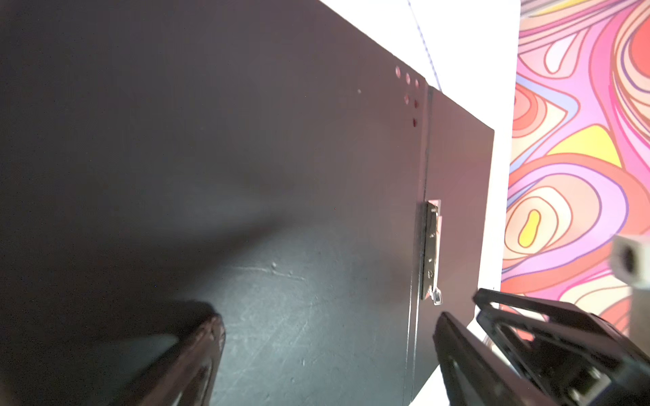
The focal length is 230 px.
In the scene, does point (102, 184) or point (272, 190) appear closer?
point (102, 184)

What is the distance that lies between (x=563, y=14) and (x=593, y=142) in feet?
0.95

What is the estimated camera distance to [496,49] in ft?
1.33

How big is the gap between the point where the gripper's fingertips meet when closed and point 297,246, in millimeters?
44

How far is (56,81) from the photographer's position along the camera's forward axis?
64 millimetres

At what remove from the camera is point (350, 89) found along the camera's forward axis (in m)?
0.14

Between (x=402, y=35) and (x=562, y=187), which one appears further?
(x=562, y=187)

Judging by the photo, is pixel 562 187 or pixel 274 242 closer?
pixel 274 242

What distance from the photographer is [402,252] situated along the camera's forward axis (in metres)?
0.20

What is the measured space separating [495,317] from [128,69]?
0.28 m

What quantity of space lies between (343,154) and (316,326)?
0.10 metres

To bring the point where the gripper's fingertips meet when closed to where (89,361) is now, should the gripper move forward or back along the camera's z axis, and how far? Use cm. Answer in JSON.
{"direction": "back", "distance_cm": 2.2}

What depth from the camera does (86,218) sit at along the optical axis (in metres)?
0.07

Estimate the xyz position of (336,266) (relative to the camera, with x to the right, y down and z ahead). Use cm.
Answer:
(0.6, 4.0, 14.6)

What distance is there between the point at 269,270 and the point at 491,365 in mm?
92

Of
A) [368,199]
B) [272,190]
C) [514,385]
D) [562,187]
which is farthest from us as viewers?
[562,187]

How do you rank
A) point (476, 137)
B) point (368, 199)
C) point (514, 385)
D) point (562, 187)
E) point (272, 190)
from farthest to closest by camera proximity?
point (562, 187), point (476, 137), point (368, 199), point (272, 190), point (514, 385)

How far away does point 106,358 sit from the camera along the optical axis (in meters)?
0.07

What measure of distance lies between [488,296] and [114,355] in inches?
10.26

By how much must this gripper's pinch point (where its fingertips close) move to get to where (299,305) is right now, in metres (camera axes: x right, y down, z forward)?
(-0.014, 0.006, 0.036)

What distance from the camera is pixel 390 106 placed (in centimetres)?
17.6

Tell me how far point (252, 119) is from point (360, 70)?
0.09 metres

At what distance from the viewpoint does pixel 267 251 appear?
0.11 metres

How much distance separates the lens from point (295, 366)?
5.13 inches

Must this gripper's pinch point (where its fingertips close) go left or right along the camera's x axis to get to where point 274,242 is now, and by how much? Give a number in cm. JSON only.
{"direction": "left", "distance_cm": 2.6}

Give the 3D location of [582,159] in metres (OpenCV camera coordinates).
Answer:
(0.577, -0.084, 0.512)

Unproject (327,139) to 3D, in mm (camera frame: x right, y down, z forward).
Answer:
(1, -33, 134)
